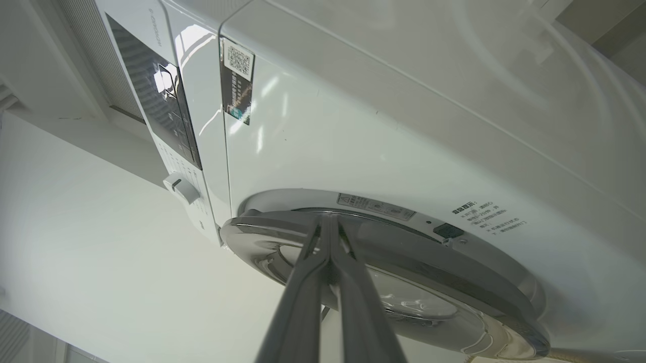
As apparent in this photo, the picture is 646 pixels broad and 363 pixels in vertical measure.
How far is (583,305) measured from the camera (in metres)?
0.23

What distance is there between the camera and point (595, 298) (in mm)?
216

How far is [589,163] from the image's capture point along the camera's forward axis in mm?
212

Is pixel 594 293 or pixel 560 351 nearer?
pixel 594 293

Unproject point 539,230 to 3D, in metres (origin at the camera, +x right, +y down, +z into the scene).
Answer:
(0.162, 0.036, 0.181)

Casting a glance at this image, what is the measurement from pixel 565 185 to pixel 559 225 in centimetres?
3.8

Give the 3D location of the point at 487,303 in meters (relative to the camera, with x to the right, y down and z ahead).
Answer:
(0.135, 0.099, 0.199)

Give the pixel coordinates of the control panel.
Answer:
(166, 101)

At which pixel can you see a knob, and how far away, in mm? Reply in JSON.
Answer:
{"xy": [179, 188], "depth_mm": 386}

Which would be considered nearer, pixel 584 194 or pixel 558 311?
pixel 584 194

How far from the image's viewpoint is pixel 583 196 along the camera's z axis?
0.19m

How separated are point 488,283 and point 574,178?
111mm

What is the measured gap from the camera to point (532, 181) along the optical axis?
17.9 centimetres

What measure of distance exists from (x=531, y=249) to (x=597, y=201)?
2.67 inches

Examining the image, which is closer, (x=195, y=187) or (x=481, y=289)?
(x=481, y=289)

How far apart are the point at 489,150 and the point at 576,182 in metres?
0.09

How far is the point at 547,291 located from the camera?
0.24 meters

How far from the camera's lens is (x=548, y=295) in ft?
0.80

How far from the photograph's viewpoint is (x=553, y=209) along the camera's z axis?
0.17m
